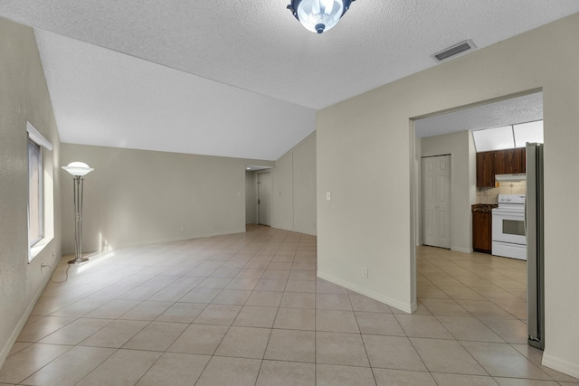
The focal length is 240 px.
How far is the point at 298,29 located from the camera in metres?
1.75

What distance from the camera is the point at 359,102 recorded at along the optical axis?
2979 millimetres

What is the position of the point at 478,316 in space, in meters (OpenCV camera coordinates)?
(1.90, 1.25, 2.44)

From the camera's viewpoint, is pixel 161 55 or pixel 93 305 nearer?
pixel 161 55

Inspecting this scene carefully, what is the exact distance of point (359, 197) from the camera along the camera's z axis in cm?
298

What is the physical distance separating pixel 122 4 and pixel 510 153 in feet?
20.5

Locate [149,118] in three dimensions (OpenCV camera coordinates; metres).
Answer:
(-2.61, -1.38, 4.52)

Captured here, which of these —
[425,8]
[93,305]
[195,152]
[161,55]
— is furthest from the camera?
[195,152]

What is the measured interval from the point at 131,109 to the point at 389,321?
4.87 meters

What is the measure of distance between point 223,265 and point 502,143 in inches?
231

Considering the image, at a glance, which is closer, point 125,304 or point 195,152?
point 125,304

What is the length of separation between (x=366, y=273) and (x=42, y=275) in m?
4.15

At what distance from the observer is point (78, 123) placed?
14.1 feet

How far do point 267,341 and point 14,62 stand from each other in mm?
3272

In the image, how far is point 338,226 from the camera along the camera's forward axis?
3.26 meters

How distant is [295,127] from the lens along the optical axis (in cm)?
624

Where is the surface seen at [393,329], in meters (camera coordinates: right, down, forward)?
(0.95, 1.26, 2.23)

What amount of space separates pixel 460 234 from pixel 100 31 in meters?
6.19

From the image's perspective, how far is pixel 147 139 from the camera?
17.3 ft

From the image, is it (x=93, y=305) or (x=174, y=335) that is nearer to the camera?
(x=174, y=335)

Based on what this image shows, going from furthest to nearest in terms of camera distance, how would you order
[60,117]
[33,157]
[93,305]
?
[60,117], [33,157], [93,305]

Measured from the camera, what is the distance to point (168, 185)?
6117 millimetres

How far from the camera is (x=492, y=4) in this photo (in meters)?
1.53
